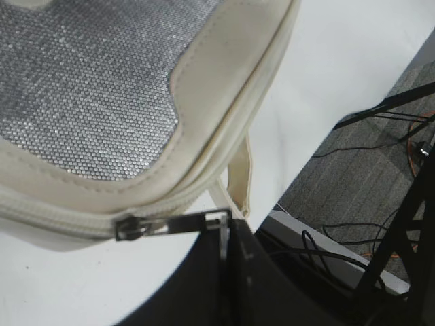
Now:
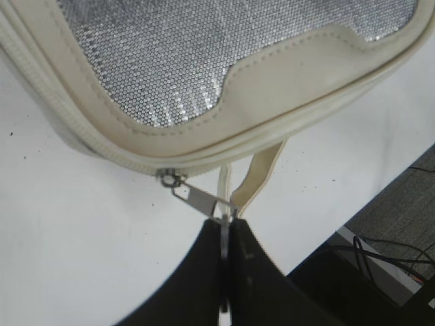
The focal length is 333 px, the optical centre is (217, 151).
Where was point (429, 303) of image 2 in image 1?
[375, 285]
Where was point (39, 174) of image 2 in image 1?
out of view
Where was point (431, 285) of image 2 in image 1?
[373, 265]
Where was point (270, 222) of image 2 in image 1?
[178, 248]
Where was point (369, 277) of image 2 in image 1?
[324, 267]
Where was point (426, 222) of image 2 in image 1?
[378, 197]
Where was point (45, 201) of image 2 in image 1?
out of view
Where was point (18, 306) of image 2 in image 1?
out of view
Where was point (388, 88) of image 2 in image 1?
[273, 87]
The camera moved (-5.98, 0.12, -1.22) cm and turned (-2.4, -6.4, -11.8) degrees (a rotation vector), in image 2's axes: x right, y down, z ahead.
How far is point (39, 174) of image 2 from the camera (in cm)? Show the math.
In image 1: out of view, so can't triangulate
Estimated depth ≈ 24.3 cm
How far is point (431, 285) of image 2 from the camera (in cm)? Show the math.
In image 1: (373, 265)
Lens distortion: small
Without the rotation = (373, 265) rotated by (2.4, 6.4, 11.8) degrees = (391, 290)
Disparity in x = 391 − 431 = -40 px
Pixels from centre = 391 − 217 = 174 px
Depth = (focal length × move right − pixels from centre × move ahead) ÷ disparity = (333 × (-5.98) − 174 × (-1.22)) ÷ (-40) = (-1991.34 − (-212.28)) ÷ (-40) = -1779.06 ÷ (-40) = 44.5 cm
